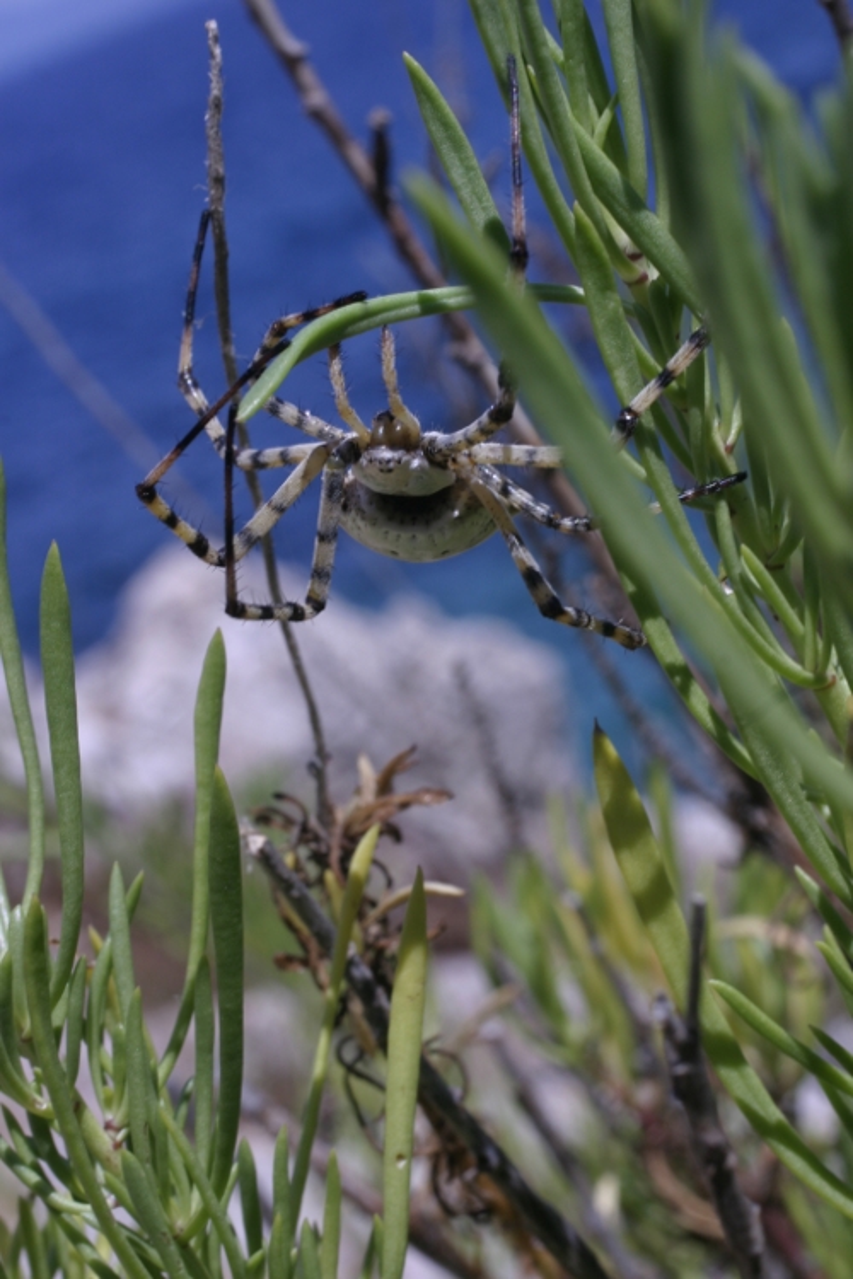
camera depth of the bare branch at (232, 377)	14.5 cm
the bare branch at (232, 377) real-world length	6.8 cm
